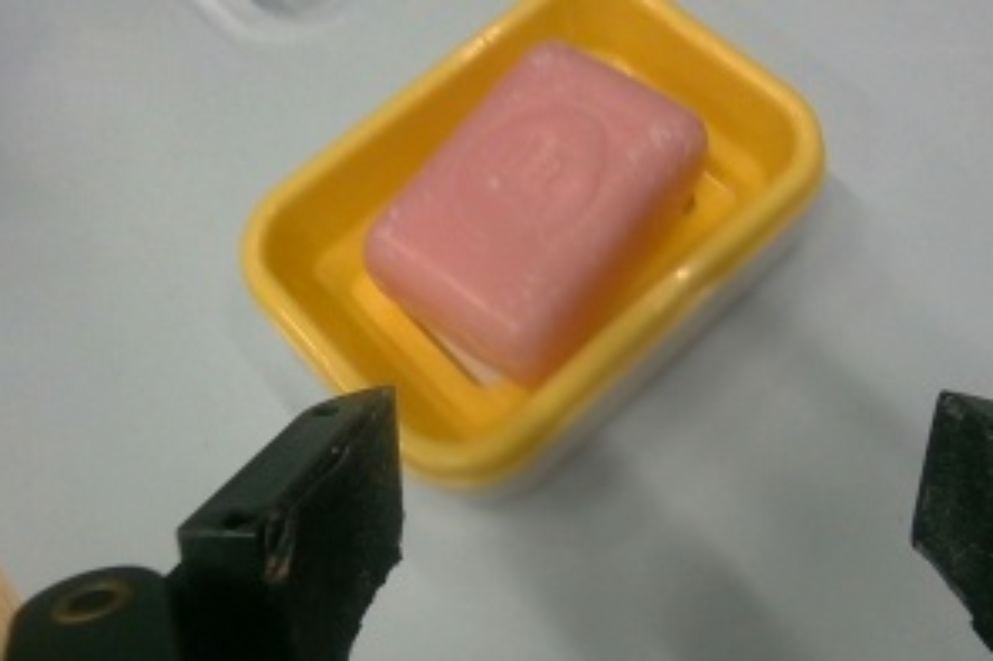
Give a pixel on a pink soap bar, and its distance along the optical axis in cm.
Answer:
(538,202), 16 centimetres
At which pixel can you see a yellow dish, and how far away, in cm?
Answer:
(296,270), 19 centimetres
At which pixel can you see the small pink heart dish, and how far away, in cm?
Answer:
I can't find the small pink heart dish in this picture.
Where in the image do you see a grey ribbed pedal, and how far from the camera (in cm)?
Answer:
This image doesn't seem to have a grey ribbed pedal in it.
